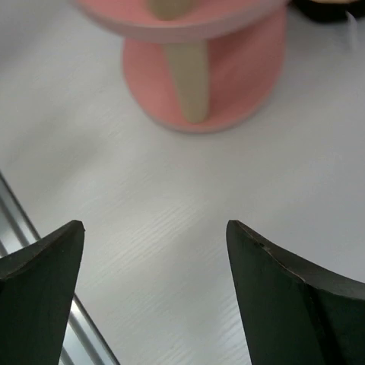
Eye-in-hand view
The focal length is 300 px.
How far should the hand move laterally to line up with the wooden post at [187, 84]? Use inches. Right by 1.0 in
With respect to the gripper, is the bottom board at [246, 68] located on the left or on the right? Right
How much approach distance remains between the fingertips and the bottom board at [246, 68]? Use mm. Roughly 220 mm
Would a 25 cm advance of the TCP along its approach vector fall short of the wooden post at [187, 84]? No
